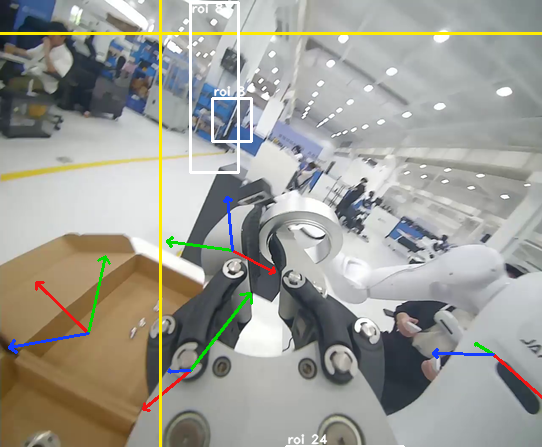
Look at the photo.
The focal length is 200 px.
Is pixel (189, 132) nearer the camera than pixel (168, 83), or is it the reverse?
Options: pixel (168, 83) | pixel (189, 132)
pixel (168, 83)
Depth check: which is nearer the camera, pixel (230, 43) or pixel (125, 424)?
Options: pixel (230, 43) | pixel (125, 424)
pixel (125, 424)
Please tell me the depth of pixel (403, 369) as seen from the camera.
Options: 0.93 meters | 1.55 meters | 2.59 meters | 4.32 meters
0.93 meters
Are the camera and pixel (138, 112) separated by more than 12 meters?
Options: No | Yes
No
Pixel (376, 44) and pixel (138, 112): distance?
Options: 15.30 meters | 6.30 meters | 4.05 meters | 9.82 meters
6.30 meters
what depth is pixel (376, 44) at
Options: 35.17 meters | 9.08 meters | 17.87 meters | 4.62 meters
4.62 meters
